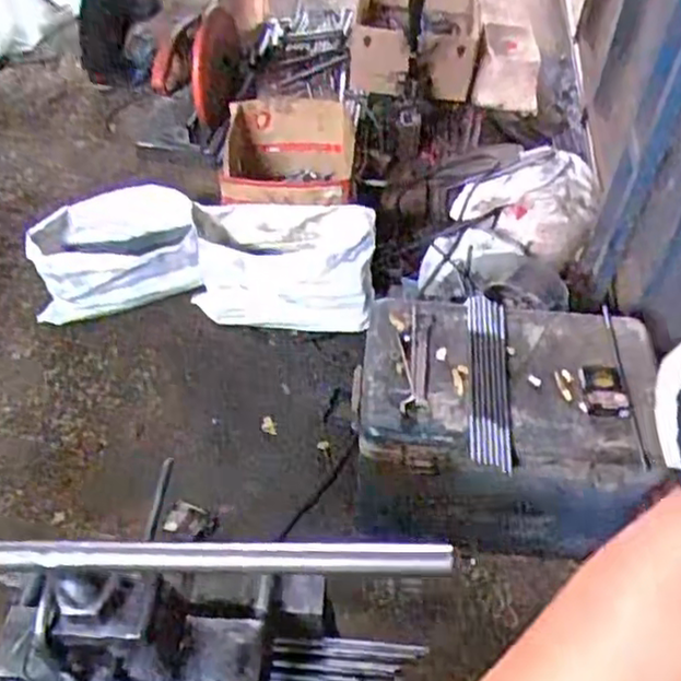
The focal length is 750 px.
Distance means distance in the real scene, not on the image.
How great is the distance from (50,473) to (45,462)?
2.8cm

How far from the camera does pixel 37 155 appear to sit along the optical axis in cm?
255.5

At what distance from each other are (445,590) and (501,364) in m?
0.45

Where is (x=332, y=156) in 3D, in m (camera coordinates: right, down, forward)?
(-0.021, -0.499, 2.030)

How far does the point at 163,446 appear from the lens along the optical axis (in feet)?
5.22

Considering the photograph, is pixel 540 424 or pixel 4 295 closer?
pixel 540 424

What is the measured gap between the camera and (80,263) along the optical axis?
1.74 m

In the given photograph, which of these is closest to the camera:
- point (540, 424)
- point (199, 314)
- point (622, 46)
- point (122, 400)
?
point (540, 424)

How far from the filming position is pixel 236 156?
2.04 m

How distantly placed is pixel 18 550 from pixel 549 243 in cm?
155.2

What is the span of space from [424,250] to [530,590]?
2.679 ft

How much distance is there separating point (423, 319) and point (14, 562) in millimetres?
934

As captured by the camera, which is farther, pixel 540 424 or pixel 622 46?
pixel 622 46

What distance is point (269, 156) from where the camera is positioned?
2061mm

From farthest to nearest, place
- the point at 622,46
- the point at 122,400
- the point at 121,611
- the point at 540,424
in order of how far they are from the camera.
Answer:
the point at 622,46 > the point at 122,400 > the point at 540,424 > the point at 121,611

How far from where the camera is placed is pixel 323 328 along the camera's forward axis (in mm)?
1801

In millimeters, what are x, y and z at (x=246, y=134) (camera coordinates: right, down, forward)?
(-269, -588, 2138)

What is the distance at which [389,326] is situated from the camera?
4.237 ft

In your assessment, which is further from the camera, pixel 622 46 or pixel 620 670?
pixel 622 46

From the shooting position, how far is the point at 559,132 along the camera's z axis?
99.40 inches

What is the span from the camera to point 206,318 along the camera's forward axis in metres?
1.84

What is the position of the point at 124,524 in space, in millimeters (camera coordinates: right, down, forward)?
(-455, 386, 1556)

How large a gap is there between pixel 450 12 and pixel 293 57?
576 mm
